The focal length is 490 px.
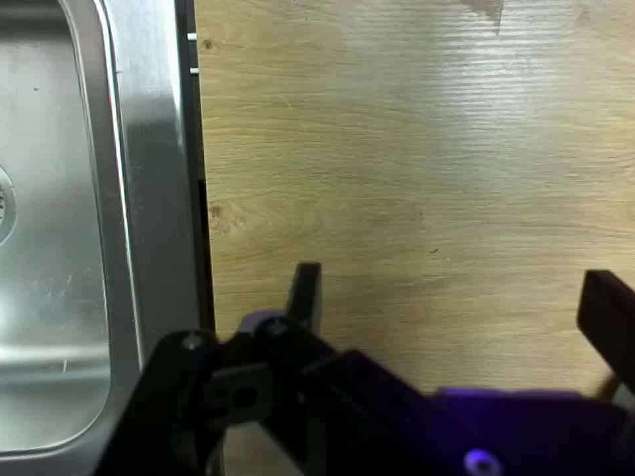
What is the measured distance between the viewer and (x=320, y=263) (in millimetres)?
363

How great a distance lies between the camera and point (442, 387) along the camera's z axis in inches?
14.59

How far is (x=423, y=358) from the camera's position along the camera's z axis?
36.8 centimetres

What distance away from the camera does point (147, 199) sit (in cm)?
37.1

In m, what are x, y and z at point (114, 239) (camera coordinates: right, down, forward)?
(-0.153, 0.001, 0.378)

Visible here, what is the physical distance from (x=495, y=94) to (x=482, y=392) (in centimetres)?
22.4

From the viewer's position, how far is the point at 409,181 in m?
0.348

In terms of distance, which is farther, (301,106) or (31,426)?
(31,426)

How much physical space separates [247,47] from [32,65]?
163mm

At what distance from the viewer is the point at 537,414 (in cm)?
8.8

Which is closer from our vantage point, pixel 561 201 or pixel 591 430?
pixel 591 430

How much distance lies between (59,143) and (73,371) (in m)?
0.179

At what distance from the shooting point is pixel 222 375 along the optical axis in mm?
111

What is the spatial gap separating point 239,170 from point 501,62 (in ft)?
0.657

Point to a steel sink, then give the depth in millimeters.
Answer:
[48,265], 389 millimeters

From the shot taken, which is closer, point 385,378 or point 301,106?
point 385,378

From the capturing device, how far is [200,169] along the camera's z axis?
365 mm

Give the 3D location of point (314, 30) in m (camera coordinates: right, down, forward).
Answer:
(-0.002, -0.145, 0.338)
